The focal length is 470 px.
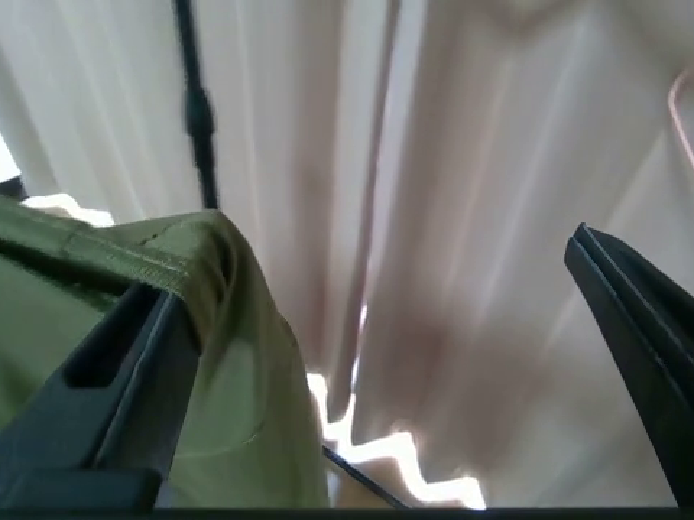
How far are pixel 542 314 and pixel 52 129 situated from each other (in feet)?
4.406

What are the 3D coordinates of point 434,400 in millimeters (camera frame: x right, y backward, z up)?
(166, -873, -267)

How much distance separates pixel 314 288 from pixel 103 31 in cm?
63.2

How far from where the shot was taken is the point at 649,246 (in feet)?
1.574

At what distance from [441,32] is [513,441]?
0.684 meters

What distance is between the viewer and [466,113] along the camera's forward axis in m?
0.538

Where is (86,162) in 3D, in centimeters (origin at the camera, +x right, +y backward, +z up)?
(-71.0, -130.2, 26.5)

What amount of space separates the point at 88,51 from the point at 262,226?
1.659 feet

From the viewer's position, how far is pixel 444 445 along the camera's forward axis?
960 mm

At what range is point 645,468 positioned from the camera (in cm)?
68.1

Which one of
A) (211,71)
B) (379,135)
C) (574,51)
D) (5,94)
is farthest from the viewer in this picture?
(5,94)

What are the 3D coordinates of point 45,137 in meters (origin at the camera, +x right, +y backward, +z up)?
(-0.873, -1.386, 0.354)

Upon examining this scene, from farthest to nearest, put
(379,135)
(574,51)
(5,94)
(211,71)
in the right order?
(5,94), (211,71), (379,135), (574,51)

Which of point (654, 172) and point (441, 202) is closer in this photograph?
point (654, 172)

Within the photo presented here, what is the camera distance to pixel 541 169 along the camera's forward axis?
0.499m

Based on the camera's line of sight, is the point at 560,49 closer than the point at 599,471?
Yes

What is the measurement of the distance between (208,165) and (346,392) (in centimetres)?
62.4

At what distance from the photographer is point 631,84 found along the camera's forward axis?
0.411 metres

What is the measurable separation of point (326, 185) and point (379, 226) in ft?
0.470

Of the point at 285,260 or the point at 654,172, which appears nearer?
the point at 654,172

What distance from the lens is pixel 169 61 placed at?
83.5 cm

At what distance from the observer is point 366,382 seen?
959 millimetres

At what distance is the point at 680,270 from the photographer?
0.472m
